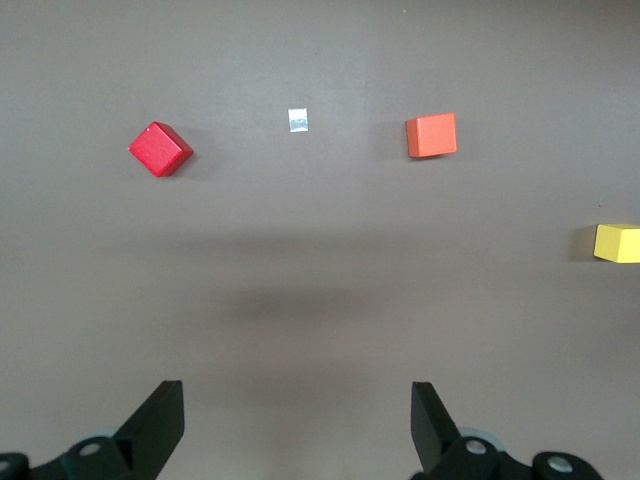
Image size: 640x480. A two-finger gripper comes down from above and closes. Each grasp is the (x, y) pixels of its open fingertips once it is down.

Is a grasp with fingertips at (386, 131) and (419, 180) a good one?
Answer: No

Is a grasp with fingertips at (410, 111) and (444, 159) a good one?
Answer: Yes

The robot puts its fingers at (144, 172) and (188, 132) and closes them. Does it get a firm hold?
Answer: Yes

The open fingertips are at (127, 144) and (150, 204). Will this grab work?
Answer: No

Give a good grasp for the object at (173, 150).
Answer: [[144, 170], [183, 130]]

